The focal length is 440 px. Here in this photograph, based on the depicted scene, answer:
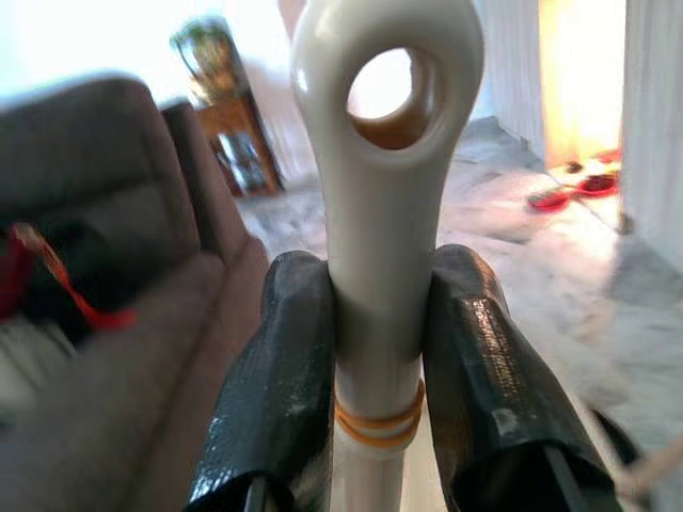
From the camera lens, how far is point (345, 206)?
0.234ft

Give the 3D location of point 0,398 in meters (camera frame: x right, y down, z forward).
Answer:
(-0.576, 0.243, 0.723)

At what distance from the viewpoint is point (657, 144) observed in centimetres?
111.4

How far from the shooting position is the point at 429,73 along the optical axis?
63 millimetres

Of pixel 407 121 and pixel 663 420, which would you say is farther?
pixel 663 420

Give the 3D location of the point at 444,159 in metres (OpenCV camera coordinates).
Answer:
(0.015, -0.015, 0.067)

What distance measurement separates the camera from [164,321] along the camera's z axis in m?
0.729

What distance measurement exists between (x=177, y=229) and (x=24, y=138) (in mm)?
322

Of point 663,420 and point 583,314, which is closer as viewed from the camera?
point 663,420

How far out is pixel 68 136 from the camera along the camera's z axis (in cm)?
80.2

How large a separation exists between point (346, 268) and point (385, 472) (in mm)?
68

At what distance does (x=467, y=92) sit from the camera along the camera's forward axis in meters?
0.063

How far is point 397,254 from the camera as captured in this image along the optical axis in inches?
2.95

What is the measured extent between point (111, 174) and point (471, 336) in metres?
0.889

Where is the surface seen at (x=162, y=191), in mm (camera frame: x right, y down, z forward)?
(-352, -120, 836)

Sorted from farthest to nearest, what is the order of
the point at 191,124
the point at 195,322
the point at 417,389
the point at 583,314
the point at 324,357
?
1. the point at 583,314
2. the point at 191,124
3. the point at 195,322
4. the point at 417,389
5. the point at 324,357

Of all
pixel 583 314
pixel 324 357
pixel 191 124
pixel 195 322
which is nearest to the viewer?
pixel 324 357

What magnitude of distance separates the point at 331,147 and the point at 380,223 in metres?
0.015

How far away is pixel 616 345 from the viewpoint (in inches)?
40.21

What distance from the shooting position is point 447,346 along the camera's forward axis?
70 millimetres

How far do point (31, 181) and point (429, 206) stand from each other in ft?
3.153

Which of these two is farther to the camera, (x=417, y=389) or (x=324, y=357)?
(x=417, y=389)

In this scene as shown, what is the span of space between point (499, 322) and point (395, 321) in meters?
0.022
